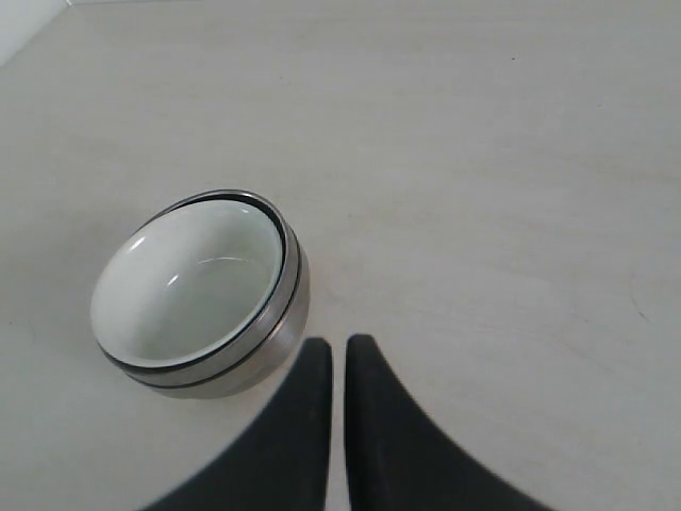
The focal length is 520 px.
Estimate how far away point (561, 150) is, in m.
0.409
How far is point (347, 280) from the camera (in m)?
0.394
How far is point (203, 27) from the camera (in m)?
0.717
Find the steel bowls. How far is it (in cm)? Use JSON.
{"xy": [282, 326], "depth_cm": 32.0}
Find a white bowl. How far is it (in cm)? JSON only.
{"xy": [182, 290], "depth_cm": 37.3}
